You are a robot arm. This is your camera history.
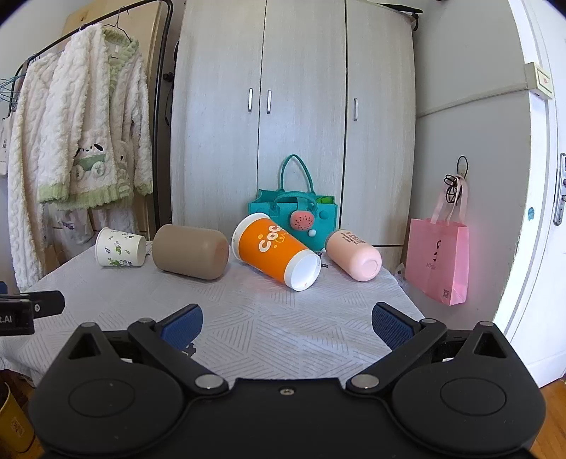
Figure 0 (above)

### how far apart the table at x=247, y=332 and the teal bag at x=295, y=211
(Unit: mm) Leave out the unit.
615

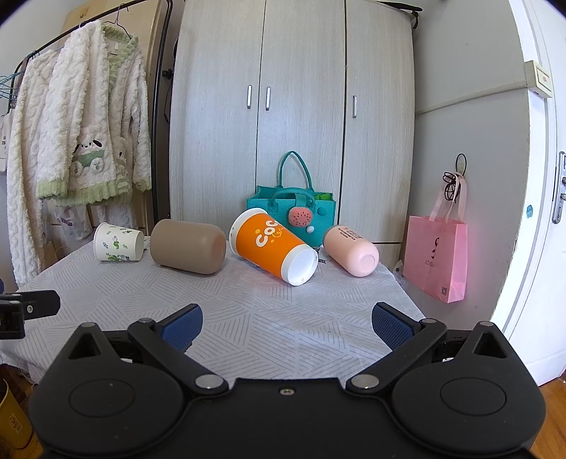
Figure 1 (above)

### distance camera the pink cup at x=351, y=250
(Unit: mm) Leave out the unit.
402

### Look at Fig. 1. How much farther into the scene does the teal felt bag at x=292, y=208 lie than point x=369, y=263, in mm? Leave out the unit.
447

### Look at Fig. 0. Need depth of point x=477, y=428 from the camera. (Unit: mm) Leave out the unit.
33

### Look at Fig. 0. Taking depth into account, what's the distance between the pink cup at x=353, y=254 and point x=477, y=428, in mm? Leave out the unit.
375

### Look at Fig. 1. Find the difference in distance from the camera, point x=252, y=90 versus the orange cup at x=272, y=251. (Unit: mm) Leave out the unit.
520

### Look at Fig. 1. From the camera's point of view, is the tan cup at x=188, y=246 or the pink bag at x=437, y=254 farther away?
pink bag

